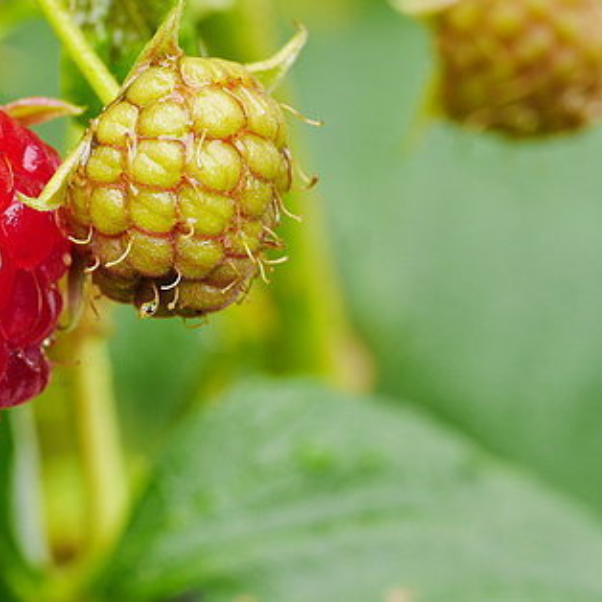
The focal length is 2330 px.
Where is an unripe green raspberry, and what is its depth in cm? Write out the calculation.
Location: (181, 185)
Opposite edges: (148, 315), (213, 60)
Span in the image = √((213 − 148)² + (315 − 60)²) = 263 px
Real span ≈ 1.2 cm
Depth = focal length × real span ÷ span in the image = 2330 × 1.2 ÷ 263 = 10.6 cm
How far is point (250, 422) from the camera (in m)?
0.161
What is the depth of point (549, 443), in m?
0.198
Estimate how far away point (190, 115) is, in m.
0.106
